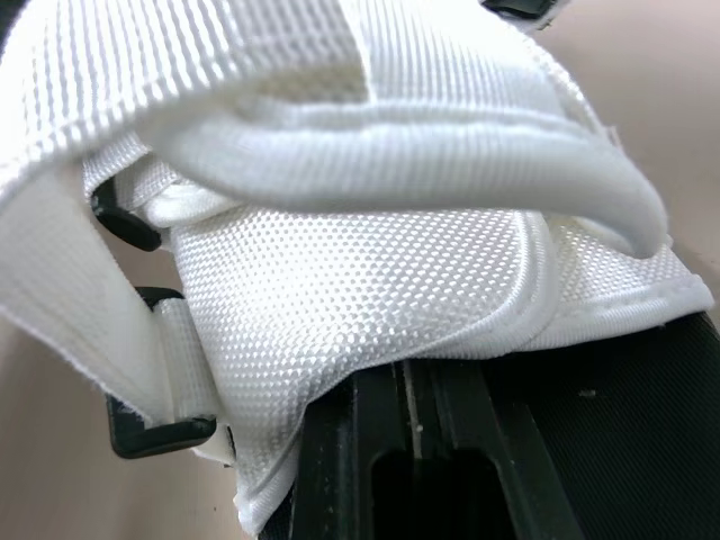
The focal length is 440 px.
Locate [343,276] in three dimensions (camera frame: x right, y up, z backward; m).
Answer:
(-0.002, -0.001, -0.068)

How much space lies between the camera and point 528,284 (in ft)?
0.227

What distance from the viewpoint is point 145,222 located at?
9.1cm

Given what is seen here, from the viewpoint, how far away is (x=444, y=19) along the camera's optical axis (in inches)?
2.38

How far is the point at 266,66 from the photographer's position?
5.2cm

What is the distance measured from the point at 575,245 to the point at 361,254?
0.156ft

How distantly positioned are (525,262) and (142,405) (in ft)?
0.220

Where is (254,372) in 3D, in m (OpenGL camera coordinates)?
(-0.017, -0.017, -0.071)

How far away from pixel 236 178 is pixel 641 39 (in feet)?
0.721

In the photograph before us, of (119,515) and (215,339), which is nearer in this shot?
(215,339)

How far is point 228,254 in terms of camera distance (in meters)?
0.082

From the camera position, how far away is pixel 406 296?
6.5 cm

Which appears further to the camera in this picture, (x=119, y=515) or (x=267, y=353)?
(x=119, y=515)

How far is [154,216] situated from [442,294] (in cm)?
5.8

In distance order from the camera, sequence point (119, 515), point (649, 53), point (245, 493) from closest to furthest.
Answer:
point (245, 493) → point (119, 515) → point (649, 53)

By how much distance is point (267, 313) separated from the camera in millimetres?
74

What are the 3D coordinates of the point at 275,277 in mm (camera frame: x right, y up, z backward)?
(-14, -1, -76)

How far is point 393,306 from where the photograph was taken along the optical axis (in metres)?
0.064

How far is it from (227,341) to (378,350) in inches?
1.16

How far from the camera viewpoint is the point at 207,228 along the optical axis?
0.279 ft

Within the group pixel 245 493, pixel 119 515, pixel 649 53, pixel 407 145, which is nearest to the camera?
pixel 407 145

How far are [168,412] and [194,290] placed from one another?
0.88 inches
